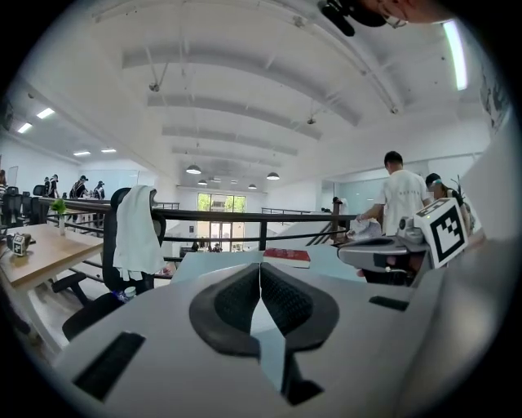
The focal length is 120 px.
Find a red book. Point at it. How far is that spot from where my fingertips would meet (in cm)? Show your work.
Where the fingertips would meet: at (268, 262), depth ~ 11.0 cm
Red book: at (285, 257), depth ~ 67.9 cm
Ahead = object depth - fingertip depth = 67.9 - 11.0 = 56.9 cm
Right of the fingertips ~ 14.2 cm
Down from the fingertips ~ 25.0 cm
Total distance = sqrt(ahead**2 + right**2 + down**2) = sqrt(56.9**2 + 14.2**2 + 25.0**2) = 63.8 cm
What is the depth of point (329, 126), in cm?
329.9
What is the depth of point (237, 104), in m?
2.828
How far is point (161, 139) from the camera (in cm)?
355.2
